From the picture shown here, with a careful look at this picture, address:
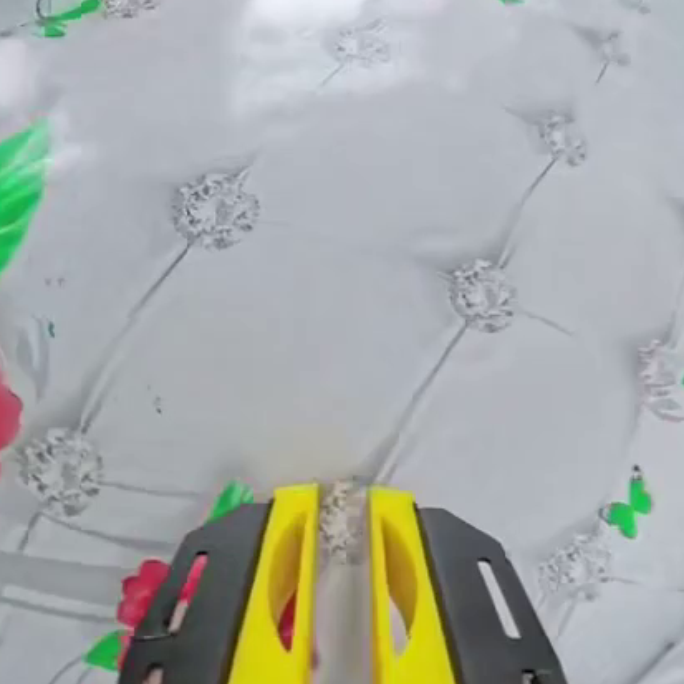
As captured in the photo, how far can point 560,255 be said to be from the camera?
0.222m

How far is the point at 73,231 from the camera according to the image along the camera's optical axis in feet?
0.567

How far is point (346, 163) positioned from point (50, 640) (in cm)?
23.5

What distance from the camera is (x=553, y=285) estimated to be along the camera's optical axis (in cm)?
21.8

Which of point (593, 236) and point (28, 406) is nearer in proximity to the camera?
point (28, 406)

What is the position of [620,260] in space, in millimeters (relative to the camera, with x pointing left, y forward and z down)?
(-149, 233, -53)

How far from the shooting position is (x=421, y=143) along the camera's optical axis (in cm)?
21.6

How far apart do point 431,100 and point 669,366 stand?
0.621ft

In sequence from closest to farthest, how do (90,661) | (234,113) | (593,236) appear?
1. (90,661)
2. (234,113)
3. (593,236)

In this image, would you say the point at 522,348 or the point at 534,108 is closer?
the point at 522,348

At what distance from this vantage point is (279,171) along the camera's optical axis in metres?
0.197

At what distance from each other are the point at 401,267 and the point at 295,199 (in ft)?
0.171

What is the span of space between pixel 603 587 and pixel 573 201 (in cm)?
20.0

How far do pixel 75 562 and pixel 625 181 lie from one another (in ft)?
1.112

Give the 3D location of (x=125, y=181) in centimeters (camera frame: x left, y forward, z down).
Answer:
(8.7, 18.2, -7.1)

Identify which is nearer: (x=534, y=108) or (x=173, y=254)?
(x=173, y=254)

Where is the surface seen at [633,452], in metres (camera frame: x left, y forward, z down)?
(-0.151, 0.208, 0.048)

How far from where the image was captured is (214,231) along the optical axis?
18.5 centimetres

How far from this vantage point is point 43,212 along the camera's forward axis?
172mm

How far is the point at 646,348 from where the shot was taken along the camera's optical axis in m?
0.226

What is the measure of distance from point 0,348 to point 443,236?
0.618ft

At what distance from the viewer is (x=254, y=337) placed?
18.0 centimetres

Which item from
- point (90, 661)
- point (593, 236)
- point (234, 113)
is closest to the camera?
point (90, 661)
